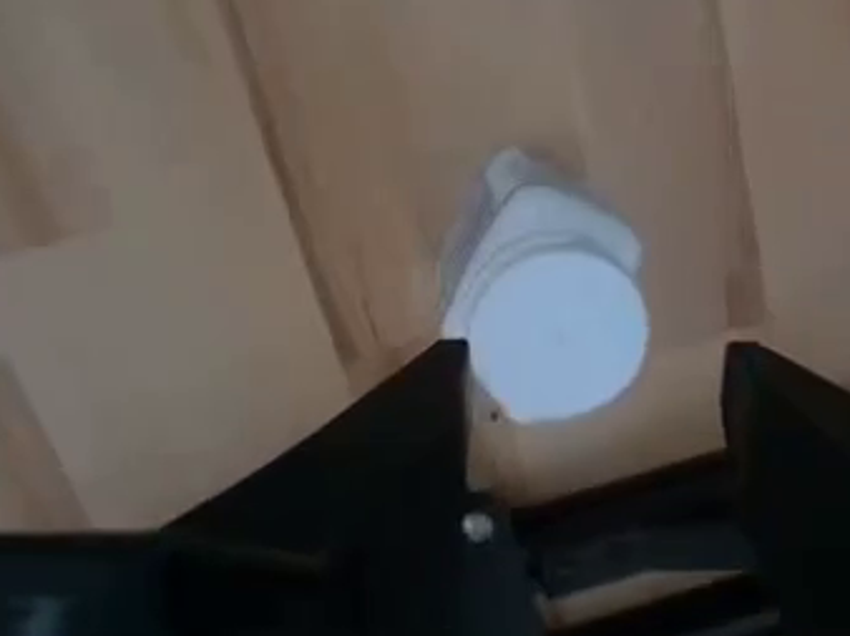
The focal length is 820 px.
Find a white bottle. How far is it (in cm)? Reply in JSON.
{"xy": [544, 252], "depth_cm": 16.3}
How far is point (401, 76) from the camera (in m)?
0.233
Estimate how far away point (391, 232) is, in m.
0.245
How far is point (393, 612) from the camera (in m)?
0.069
